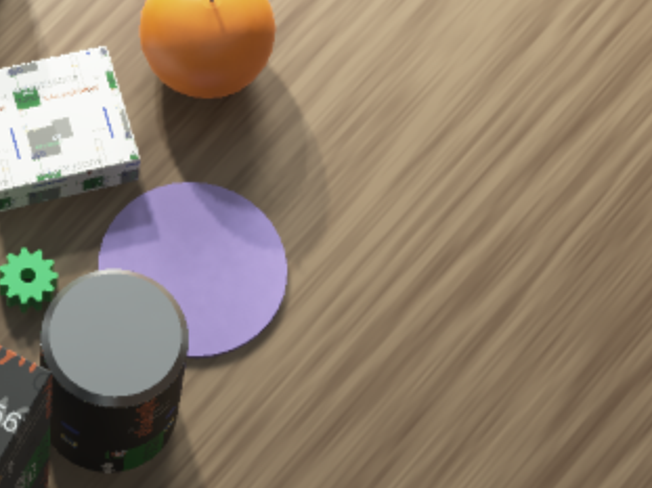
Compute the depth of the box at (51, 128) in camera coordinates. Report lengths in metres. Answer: Judging by eye, the box at (51, 128) is 1.43 m from the camera.
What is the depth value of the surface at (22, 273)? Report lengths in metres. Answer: The range from the camera to the surface at (22, 273) is 1.42 m.
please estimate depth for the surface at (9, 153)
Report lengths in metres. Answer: The distance from the camera to the surface at (9, 153) is 1.42 m.
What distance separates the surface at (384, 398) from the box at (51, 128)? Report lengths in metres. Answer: The surface at (384, 398) and the box at (51, 128) sit about 0.23 m from each other.
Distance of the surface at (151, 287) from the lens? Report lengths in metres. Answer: Seen from the camera, the surface at (151, 287) lies at a depth of 1.31 m.
